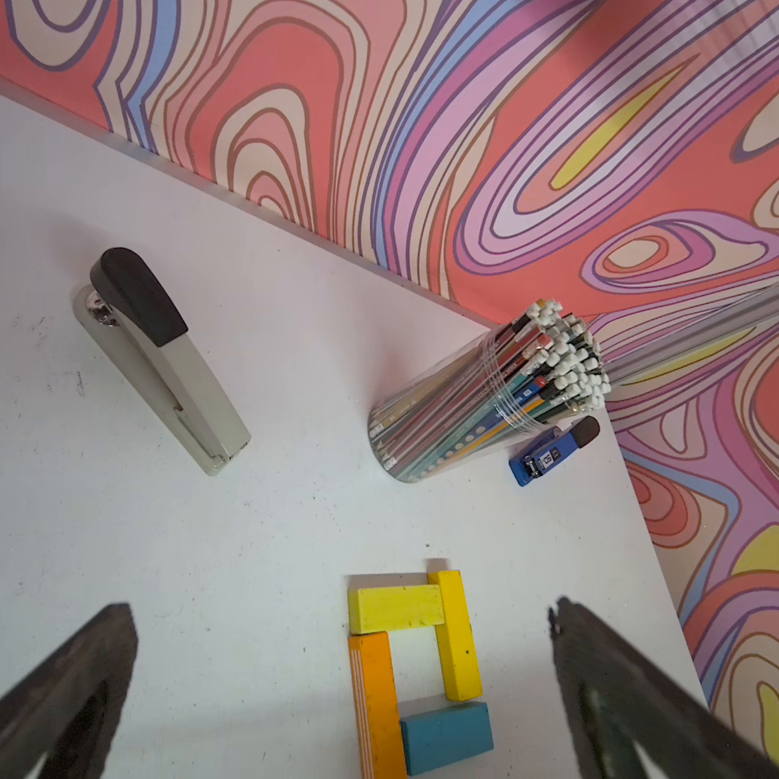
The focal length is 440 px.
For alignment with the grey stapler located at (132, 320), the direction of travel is left.
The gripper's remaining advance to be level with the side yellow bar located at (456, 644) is 167 mm.
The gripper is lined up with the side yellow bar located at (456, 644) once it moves 95 mm right and 254 mm down.
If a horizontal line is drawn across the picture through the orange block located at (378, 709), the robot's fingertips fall above it.
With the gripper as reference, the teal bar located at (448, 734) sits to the right.
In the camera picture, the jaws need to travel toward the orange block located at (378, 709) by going down.
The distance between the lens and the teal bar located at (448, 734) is 319 mm.
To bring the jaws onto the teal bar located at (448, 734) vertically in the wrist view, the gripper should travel 271 mm down.
